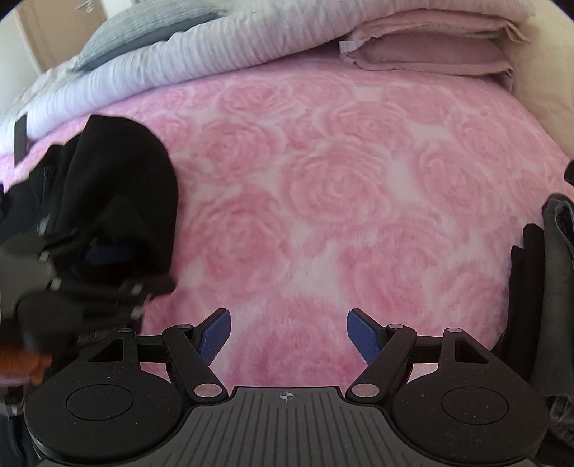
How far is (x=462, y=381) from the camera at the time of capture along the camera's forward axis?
2.05 inches

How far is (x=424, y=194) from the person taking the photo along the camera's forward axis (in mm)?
268

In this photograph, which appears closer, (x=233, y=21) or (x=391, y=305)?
(x=391, y=305)

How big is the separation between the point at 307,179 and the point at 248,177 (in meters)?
0.067

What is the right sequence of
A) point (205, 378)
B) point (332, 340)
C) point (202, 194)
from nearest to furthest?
point (205, 378) → point (332, 340) → point (202, 194)

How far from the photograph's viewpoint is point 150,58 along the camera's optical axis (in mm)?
393

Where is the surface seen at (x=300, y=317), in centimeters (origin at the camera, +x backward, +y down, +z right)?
(-21.3, 5.9, 1.2)

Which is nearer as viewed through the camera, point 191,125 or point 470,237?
point 470,237

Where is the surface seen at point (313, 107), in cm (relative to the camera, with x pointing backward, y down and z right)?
(-36.2, -20.5, 4.1)

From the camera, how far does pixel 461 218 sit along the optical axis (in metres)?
0.247

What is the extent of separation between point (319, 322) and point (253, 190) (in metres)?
0.158

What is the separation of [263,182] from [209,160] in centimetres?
8.5

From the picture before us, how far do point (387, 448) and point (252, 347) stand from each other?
176mm

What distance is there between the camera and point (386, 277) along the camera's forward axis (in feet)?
0.735

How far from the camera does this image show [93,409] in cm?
4.1

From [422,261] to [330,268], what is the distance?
8.9 cm

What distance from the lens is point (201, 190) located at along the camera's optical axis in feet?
0.969

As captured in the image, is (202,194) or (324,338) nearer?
(324,338)

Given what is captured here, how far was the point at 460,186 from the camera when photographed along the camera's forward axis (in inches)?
10.61

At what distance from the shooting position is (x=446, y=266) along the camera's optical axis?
0.222m

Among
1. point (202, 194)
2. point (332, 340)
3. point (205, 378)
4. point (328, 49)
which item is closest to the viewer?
point (205, 378)

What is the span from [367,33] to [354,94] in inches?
6.39

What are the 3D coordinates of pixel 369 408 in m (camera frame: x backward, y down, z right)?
(-0.049, 0.036, 0.019)
